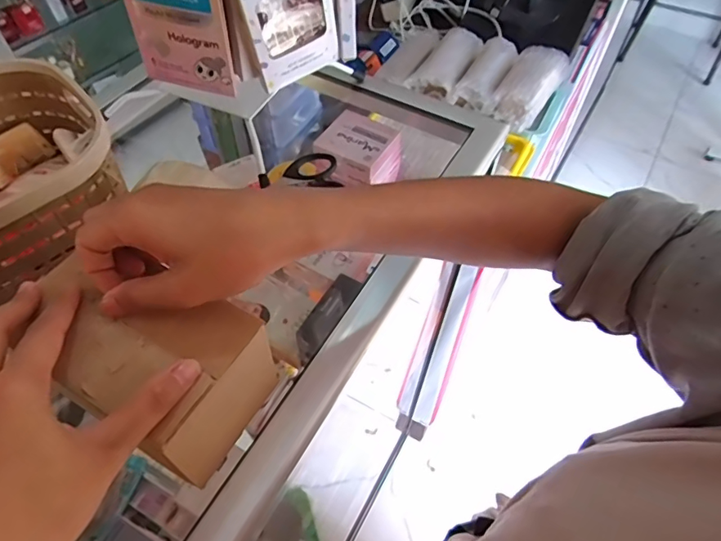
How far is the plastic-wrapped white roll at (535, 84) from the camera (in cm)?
75.3
